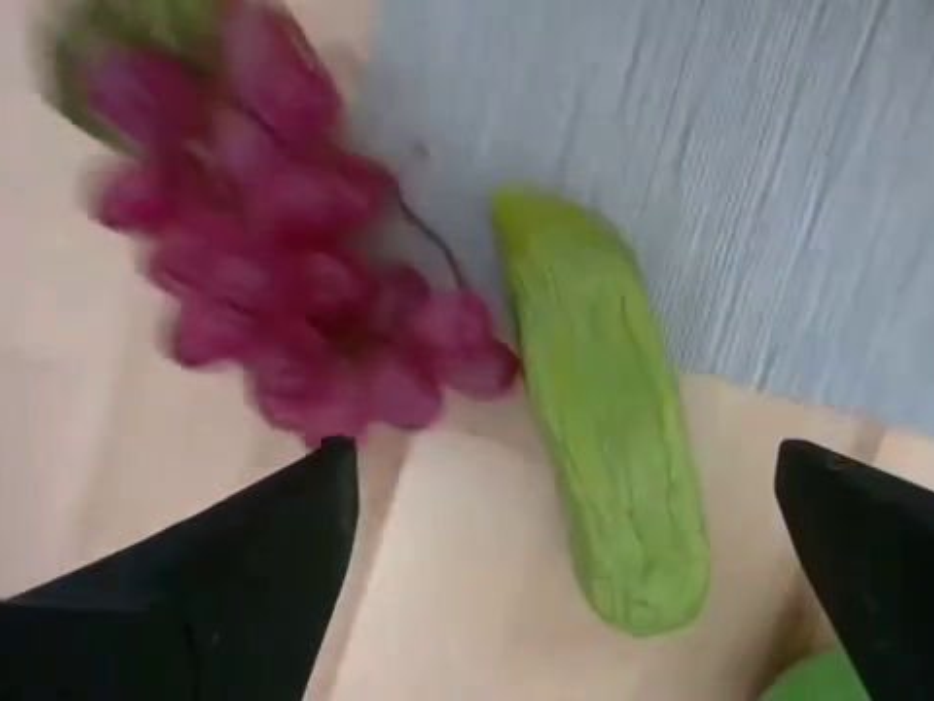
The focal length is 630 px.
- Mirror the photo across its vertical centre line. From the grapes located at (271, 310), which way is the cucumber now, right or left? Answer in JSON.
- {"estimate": "left"}
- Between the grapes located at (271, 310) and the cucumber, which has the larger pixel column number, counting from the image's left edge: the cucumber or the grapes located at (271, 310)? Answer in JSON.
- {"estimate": "the cucumber"}
